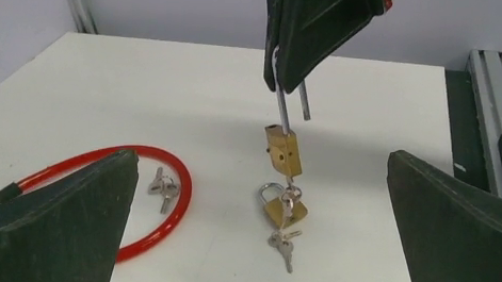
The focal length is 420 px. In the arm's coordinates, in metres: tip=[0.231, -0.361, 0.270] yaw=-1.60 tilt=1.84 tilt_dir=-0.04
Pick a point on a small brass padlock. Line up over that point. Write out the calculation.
Small brass padlock: at (281, 149)
Spot straight below the gripper: below the image
Gap right in the image ~ 0.008 m
Gap up in the image ~ 0.077 m
Image right, in the arm's axes = (cos(yaw), sin(yaw)) = (cos(-1.60), sin(-1.60)) = (-0.029, -1.000)
Image up, in the arm's axes = (-sin(yaw), cos(yaw)) = (1.000, -0.029)
Move = gap right * image right + gap up * image up = 0.008 * (-0.029, -1.000) + 0.077 * (1.000, -0.029) = (0.077, -0.010) m
Goal = tip + move = (0.231, -0.361) + (0.077, -0.010) = (0.308, -0.371) m
Length of the move = sqrt(0.077**2 + (-0.010)**2) = 0.078 m
Already lined up (within 0.02 m)? 0.078 >= 0.02, so no
